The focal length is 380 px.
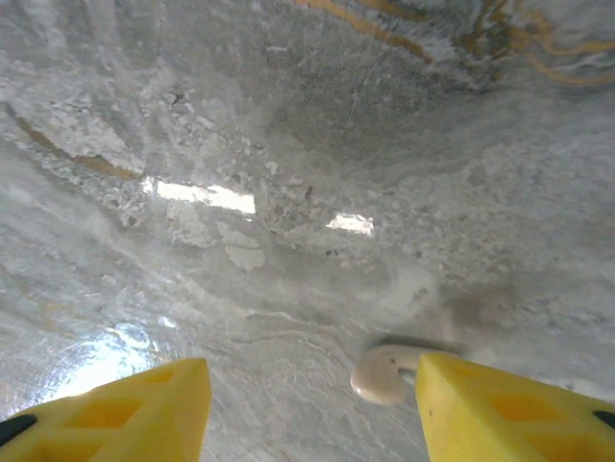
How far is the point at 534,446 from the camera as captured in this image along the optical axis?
0.191 feet

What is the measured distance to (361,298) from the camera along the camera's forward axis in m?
0.105

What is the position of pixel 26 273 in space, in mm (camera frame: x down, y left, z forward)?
(16, 104, 136)

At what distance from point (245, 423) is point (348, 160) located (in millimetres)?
126

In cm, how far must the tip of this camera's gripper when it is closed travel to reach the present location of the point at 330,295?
2.3

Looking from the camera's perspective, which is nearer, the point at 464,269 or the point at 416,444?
the point at 464,269

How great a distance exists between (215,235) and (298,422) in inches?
3.46

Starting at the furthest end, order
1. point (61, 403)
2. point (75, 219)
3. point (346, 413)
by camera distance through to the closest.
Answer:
1. point (346, 413)
2. point (75, 219)
3. point (61, 403)

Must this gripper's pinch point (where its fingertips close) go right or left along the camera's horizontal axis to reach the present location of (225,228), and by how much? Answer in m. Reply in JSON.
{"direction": "left", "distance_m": 0.024}

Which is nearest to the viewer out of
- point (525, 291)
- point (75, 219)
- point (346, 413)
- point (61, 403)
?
point (61, 403)

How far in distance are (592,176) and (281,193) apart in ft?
0.217

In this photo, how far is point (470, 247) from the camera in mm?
89

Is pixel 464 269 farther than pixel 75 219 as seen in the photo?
No

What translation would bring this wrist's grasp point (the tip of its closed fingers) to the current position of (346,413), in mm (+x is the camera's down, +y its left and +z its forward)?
(31, -13, 43)

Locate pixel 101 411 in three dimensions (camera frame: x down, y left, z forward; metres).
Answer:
(0.035, 0.040, 0.071)

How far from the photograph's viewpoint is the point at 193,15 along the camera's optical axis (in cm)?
7.5

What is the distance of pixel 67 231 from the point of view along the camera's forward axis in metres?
0.118

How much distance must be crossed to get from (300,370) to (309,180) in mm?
72

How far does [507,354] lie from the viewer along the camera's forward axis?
0.341 feet

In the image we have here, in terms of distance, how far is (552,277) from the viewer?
0.088 meters

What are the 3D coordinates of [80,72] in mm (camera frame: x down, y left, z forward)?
(-37, 54, 88)

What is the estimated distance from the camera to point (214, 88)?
0.082 metres

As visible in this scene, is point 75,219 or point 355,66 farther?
point 75,219

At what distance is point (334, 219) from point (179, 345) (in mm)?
83

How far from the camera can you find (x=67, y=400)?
0.070 metres

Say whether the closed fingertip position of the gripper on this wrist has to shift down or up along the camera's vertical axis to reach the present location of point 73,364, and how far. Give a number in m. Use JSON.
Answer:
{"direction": "down", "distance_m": 0.023}

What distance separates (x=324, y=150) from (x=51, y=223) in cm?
9.3
